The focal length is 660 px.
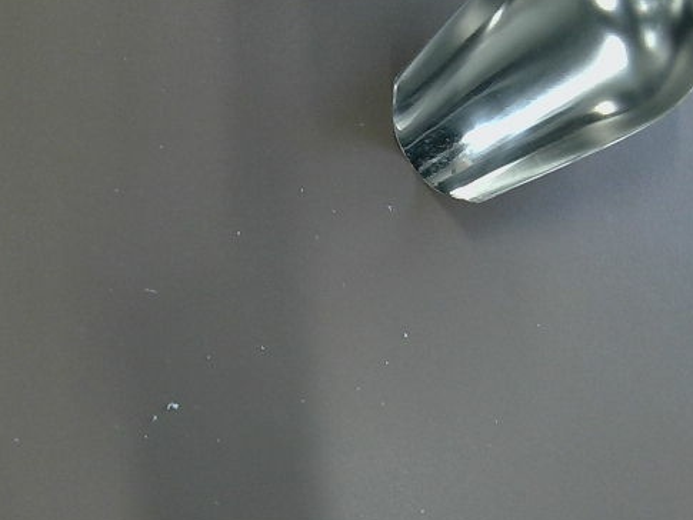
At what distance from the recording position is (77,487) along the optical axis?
0.33m

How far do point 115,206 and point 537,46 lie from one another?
0.701ft

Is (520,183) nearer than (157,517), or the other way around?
(520,183)

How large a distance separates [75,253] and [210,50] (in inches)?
4.70

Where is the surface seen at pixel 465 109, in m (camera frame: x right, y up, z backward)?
(0.054, 0.069, -0.300)

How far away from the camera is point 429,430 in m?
0.32

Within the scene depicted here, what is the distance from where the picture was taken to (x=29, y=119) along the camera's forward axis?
33.0 centimetres

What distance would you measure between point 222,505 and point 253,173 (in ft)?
0.53

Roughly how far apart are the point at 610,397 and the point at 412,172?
5.77 inches

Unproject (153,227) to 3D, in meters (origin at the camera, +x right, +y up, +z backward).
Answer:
(-0.094, 0.016, -0.328)

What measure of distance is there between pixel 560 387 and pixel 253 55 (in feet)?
0.73

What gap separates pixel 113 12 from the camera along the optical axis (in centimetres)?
32.8

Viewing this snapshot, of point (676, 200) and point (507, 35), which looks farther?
point (676, 200)

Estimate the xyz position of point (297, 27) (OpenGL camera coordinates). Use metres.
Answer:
(-0.024, 0.114, -0.323)

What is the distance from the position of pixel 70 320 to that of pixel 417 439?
0.588 ft

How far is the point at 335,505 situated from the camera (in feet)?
1.06

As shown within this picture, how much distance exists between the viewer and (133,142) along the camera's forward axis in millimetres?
328

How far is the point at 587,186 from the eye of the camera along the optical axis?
31.6 cm

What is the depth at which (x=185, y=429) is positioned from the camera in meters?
0.33

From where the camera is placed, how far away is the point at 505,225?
0.32 meters

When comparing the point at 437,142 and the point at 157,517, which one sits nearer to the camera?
the point at 437,142
